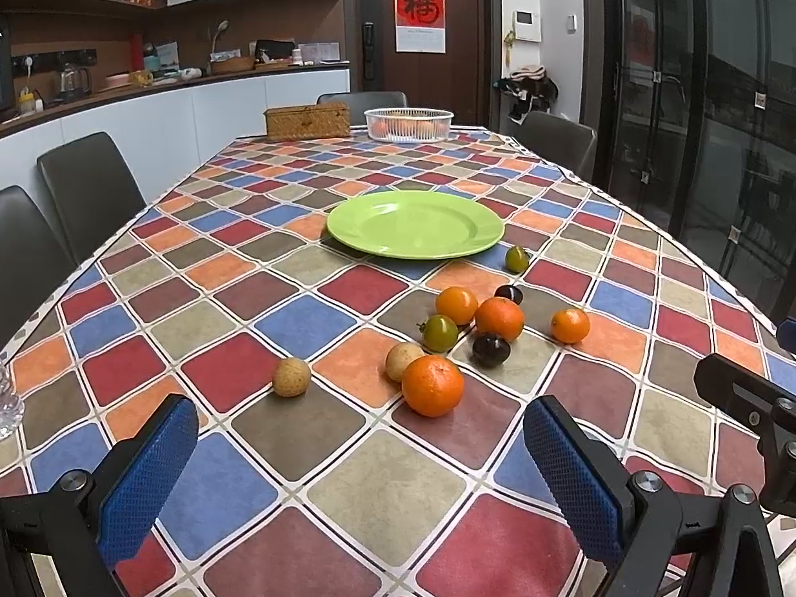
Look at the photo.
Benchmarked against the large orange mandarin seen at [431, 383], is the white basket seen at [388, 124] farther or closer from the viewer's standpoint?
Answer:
Farther.
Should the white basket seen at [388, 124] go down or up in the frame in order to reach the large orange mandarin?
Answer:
Down.
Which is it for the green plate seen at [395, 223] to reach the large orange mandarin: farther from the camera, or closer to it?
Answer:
Closer.
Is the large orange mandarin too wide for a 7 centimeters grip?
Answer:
No.
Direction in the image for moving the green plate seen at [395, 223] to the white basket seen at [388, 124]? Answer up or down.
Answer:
Up.
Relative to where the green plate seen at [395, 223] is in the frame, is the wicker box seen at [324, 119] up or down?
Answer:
Up.
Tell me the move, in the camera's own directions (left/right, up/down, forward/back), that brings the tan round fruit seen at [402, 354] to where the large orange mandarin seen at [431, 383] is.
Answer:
Right 1.4 centimeters, then down 1.2 centimeters, then back 3.4 centimeters.
